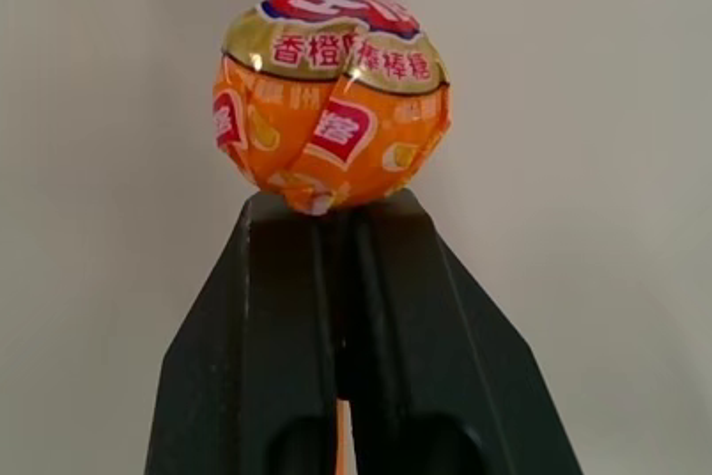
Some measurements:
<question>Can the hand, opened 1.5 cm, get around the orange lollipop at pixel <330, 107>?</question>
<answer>no</answer>
